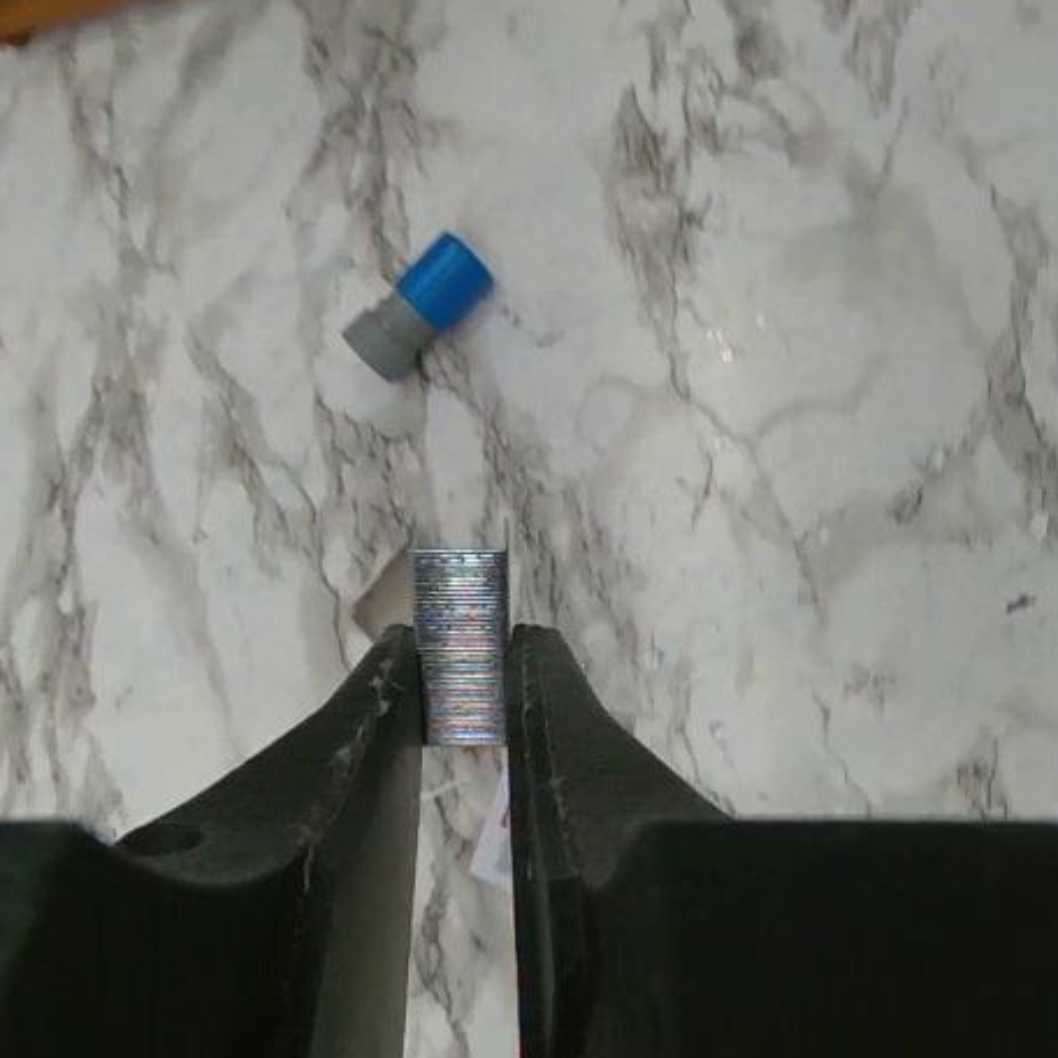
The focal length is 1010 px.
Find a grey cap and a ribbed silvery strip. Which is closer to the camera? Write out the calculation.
Grey cap: pixel (388, 332), depth ≈ 39.6 cm
Ribbed silvery strip: pixel (455, 571), depth ≈ 12.6 cm
Comparison: 12.6 < 39.6
Closer: ribbed silvery strip
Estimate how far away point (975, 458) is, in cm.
33.3
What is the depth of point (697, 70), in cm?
39.8
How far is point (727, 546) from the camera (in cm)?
35.8
